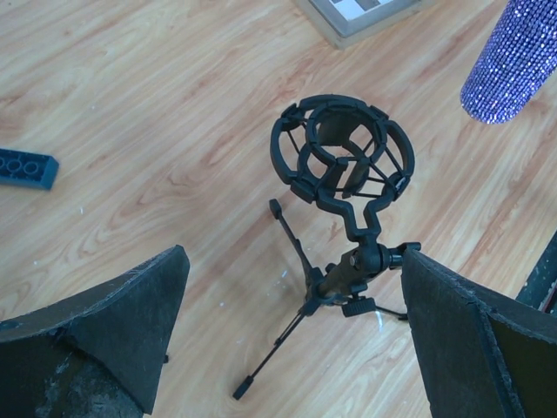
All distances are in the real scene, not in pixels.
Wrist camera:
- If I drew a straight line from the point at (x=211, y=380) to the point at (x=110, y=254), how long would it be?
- about 15.8 centimetres
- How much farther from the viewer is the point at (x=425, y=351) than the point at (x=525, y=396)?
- about 5.2 centimetres
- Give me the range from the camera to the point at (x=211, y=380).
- about 35.1 centimetres
